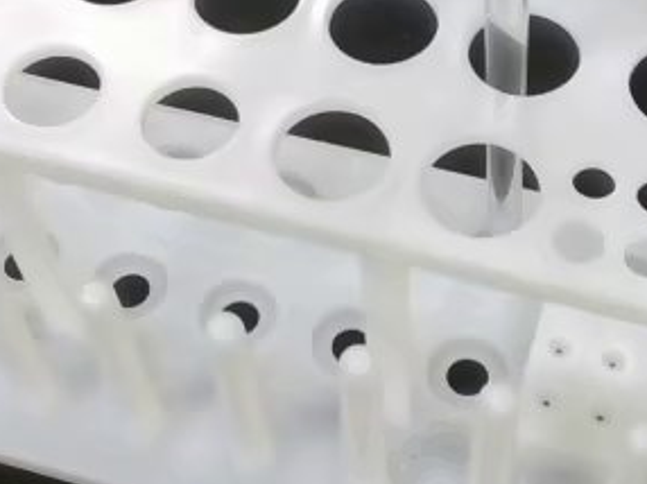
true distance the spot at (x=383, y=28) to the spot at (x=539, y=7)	11 cm
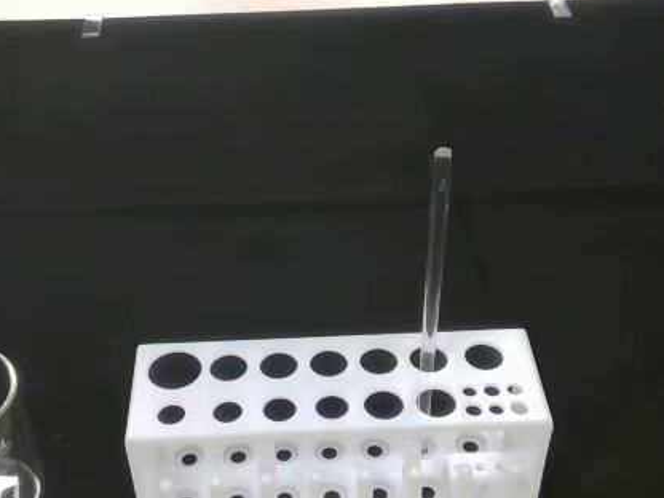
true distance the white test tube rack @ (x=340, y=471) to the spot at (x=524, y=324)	22 cm
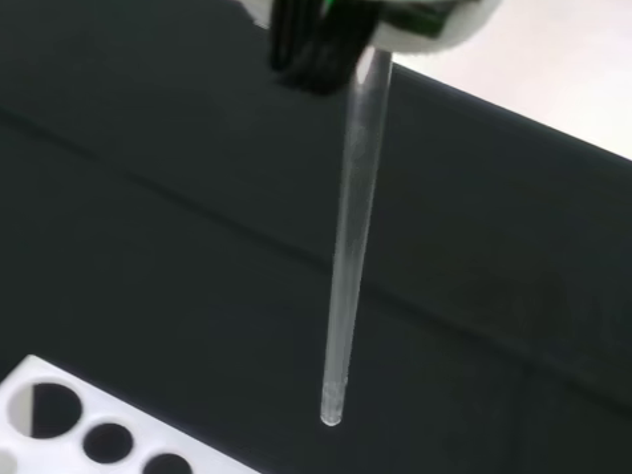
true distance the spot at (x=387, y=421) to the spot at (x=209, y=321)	13 cm
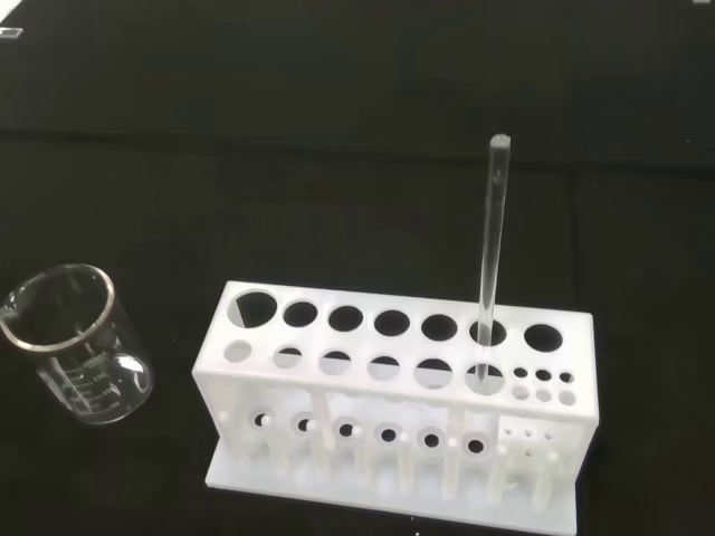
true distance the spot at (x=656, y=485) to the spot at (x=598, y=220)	23 cm
